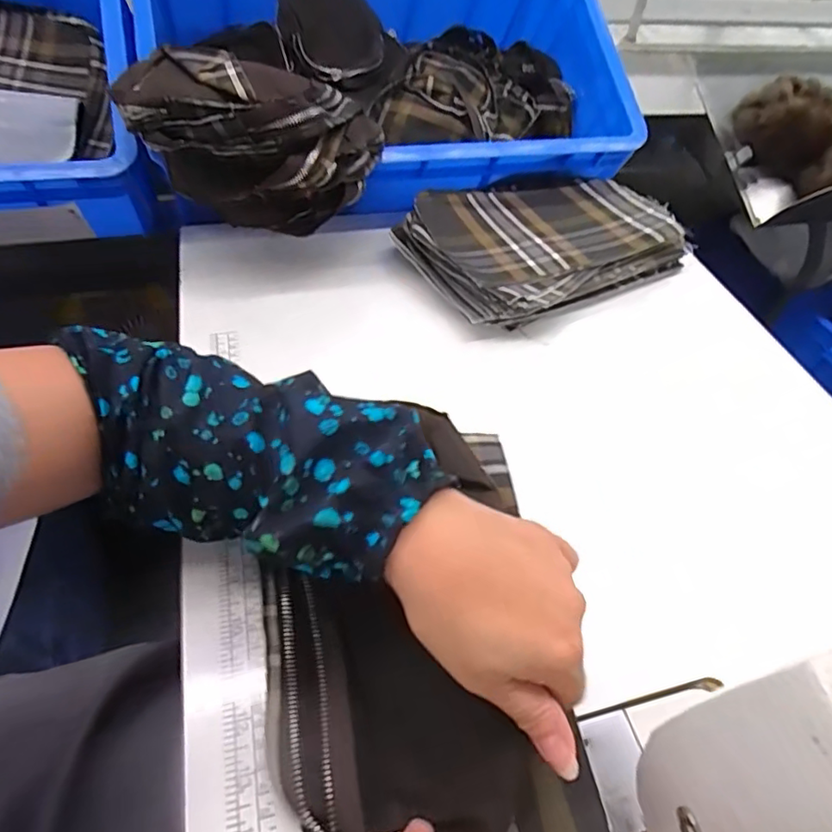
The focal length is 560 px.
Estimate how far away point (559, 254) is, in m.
0.550
